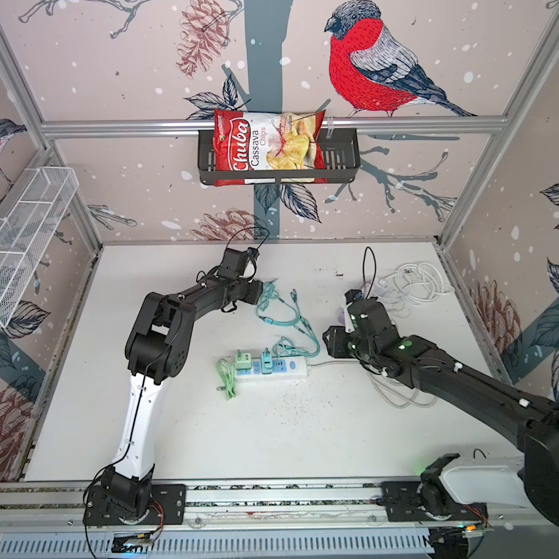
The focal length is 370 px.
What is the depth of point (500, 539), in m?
0.711
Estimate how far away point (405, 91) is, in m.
0.929
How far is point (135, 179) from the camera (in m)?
1.110
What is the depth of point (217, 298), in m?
0.783
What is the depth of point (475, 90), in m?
0.915
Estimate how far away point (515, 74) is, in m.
0.889
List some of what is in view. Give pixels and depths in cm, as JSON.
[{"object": "teal charger adapter", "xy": [266, 358], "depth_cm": 88.1}, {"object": "white blue power strip", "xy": [280, 366], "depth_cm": 91.7}, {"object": "green charger adapter", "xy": [244, 360], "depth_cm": 88.1}, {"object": "aluminium base rail", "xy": [240, 521], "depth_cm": 72.8}, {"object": "green charging cable", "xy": [228, 373], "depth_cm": 90.6}, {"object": "red cassava chips bag", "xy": [251, 149], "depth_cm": 90.9}]
